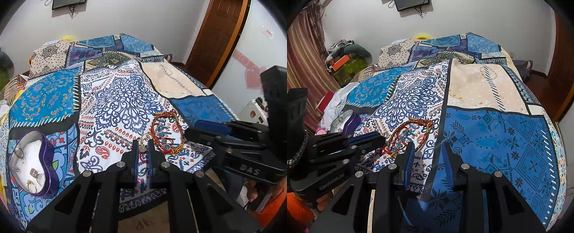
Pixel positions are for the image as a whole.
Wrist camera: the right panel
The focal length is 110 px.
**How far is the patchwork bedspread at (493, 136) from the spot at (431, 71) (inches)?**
7 in

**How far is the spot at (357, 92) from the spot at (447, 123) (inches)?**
14 in

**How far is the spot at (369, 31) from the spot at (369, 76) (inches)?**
35 in

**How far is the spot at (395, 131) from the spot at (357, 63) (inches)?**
69 in

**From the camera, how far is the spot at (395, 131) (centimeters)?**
16 cm

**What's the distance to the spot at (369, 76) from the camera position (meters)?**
0.94 m

